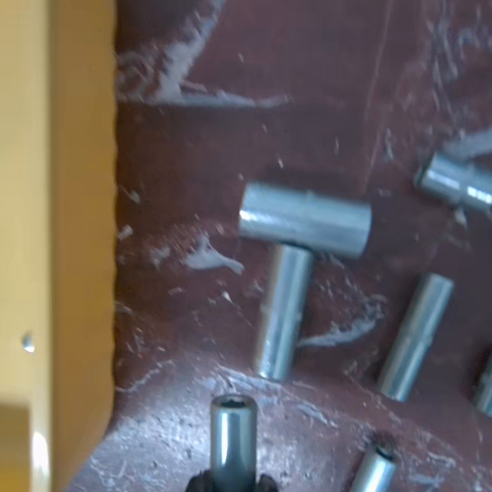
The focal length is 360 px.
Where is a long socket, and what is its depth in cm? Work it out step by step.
Location: (402, 367)
Edges: (388, 397), (441, 275)
Apparent size = √((441 − 388)² + (397 − 275)²) = 133 px
Actual size ≈ 4.7 cm
Distance from the camera = focal length × actual size ÷ apparent size = 360 × 4.7 ÷ 133 = 12.7 cm
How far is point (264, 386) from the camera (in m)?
0.16
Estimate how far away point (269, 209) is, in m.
0.13
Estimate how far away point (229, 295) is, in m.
0.15
